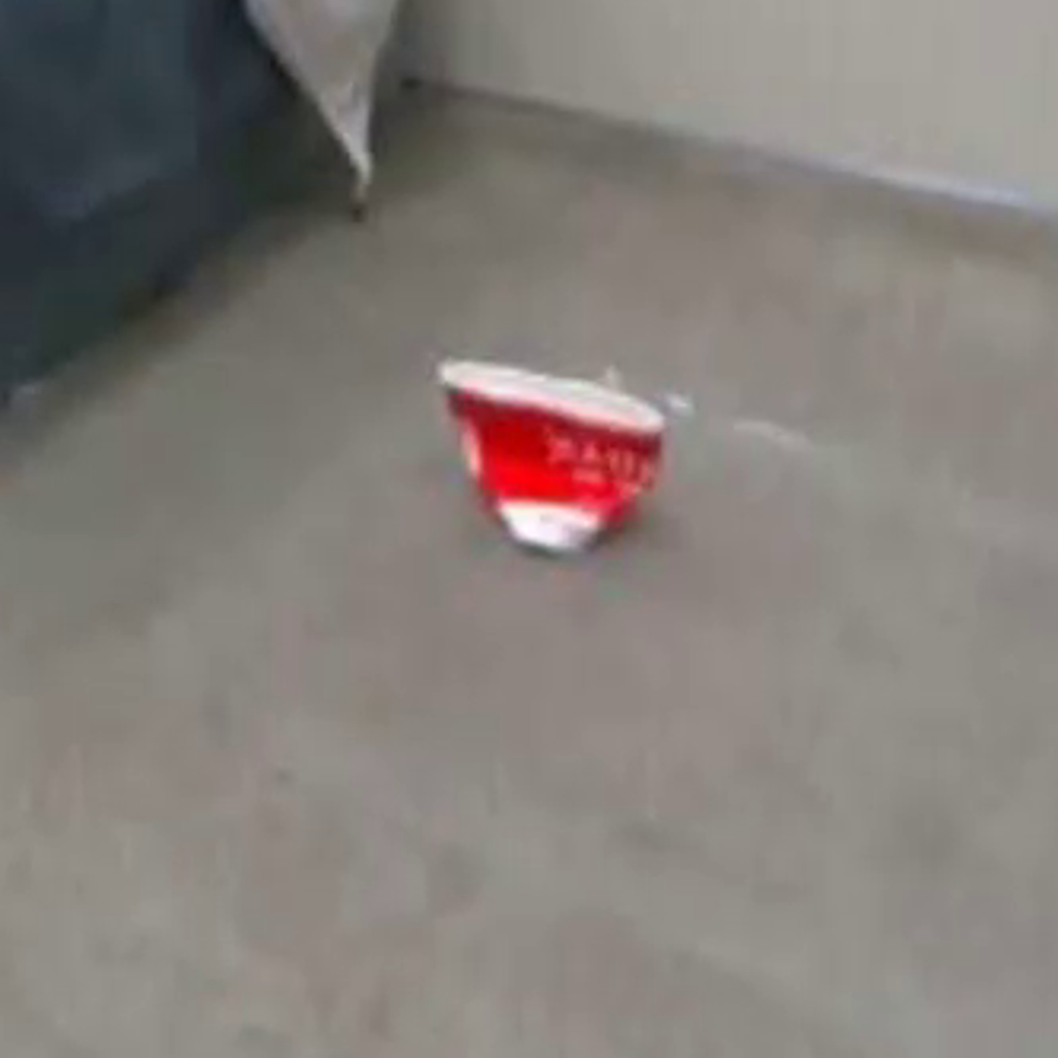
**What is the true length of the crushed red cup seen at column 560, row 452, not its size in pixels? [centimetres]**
12.8

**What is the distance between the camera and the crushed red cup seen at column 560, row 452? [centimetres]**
104.4

